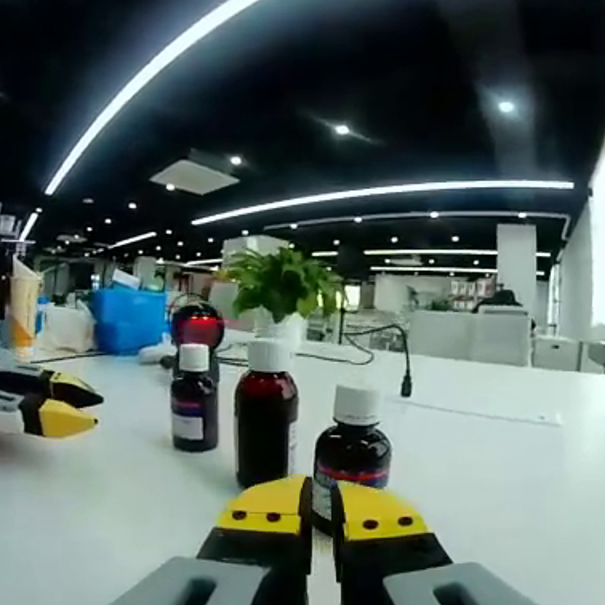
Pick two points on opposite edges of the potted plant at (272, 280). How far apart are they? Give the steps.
True size ≈ 27.9 cm
Endpoints: (243, 251), (308, 316)
Size in pixels = √((308 - 243)² + (316 - 251)²) = 92 px
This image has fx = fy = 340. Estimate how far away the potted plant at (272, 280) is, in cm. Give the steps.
Distance from the camera = focal length × true size / size in pixels = 340 × 27.9 / 92 = 103.1 cm
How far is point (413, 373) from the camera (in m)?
0.775
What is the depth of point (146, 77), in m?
1.899
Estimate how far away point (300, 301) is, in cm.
95.7
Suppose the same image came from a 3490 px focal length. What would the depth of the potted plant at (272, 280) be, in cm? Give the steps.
Distance from the camera = focal length × true size / size in pixels = 3490 × 27.9 / 92 = 1058.4 cm
